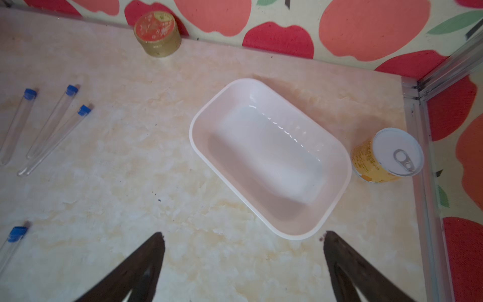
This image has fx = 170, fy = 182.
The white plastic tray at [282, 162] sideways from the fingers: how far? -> 7.5 cm right.
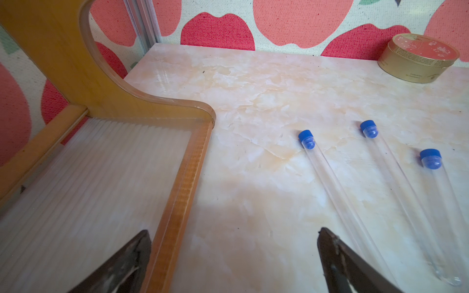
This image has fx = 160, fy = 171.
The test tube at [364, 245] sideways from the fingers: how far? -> 11.6 cm right.
